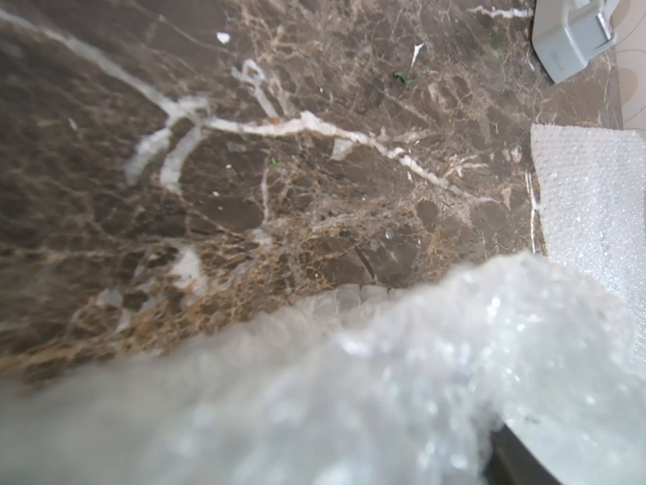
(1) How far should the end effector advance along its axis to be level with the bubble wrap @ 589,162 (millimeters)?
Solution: 216 millimeters or so.
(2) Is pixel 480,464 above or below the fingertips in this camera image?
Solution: Pixel 480,464 appears below the fingertips in the camera image.
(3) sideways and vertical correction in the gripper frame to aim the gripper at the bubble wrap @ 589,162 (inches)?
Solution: It's 9.1 inches right and 1.2 inches up in the gripper's frame.
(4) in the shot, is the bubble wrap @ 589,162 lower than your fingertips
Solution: No.
